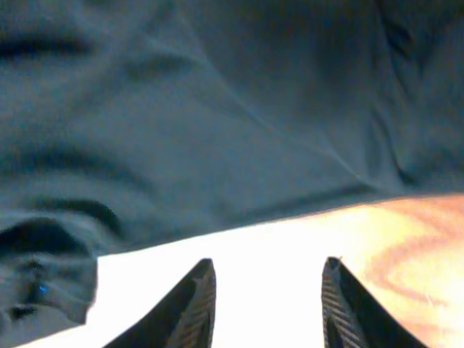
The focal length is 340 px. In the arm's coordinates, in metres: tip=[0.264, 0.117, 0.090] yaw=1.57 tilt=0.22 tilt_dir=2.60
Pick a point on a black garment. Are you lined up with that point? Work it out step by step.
Black garment: at (177, 107)
Where the gripper would land: (249, 179)
Gap right in the picture ≈ -0.039 m
Gap up in the picture ≈ 0.042 m
Picture right, in the arm's axes = (cos(yaw), sin(yaw)) = (cos(1.57), sin(1.57)) = (0.001, 1.000)
Picture up, in the arm's axes = (-sin(yaw), cos(yaw)) = (-1.000, 0.001)
Move = gap right × picture right + gap up × picture up = -0.039 × (0.001, 1.000) + 0.042 × (-1.000, 0.001) = (-0.042, -0.039) m
Goal = tip + move = (0.264, 0.117) + (-0.042, -0.039) = (0.222, 0.078) m
Distance to move = √((-0.042)² + (-0.039)²) = 0.057 m
Lined up (within 0.02 m)? 0.057 ≥ 0.02, so no
